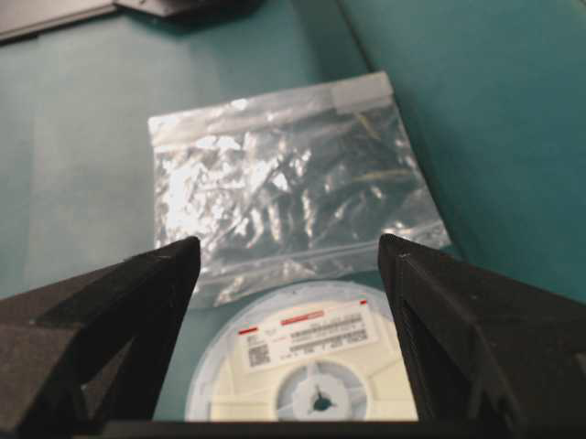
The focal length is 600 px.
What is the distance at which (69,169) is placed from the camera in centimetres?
52.9

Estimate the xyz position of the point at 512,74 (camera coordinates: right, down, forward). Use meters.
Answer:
(0.189, -0.130, 0.505)

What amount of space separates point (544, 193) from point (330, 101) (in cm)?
19.3

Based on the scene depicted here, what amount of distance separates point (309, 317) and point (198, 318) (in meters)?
0.081

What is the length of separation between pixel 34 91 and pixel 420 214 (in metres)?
0.406

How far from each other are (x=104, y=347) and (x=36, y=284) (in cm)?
39.8

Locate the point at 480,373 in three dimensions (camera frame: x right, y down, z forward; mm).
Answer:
(26, 20, 82)

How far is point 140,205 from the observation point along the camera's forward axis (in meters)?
0.494

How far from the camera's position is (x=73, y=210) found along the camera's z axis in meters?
0.501

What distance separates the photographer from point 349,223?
44.8 cm

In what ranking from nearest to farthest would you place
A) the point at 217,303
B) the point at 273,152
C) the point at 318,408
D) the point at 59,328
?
the point at 59,328, the point at 318,408, the point at 217,303, the point at 273,152

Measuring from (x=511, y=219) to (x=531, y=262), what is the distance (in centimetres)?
3.7

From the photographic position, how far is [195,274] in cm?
14.9

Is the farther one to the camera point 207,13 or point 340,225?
point 207,13

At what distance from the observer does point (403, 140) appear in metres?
0.484

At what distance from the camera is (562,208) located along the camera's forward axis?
42.6 cm

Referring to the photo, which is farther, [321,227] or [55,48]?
[55,48]

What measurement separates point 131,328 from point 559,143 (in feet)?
1.402

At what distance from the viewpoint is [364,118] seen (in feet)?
1.649

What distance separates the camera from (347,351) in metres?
0.380

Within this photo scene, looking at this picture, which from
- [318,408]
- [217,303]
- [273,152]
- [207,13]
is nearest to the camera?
[318,408]

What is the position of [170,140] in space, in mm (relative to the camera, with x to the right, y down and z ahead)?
(-104, -77, 523)

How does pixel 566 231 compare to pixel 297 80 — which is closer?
pixel 566 231
